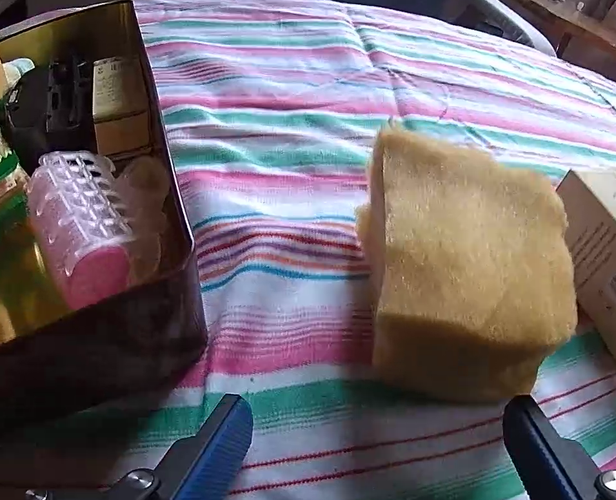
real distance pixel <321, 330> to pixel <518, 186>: 3.4 in
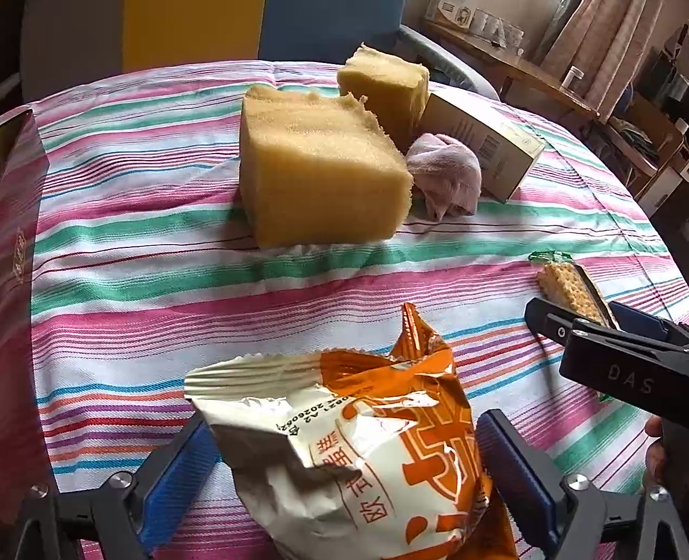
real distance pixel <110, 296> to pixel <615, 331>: 9.1 in
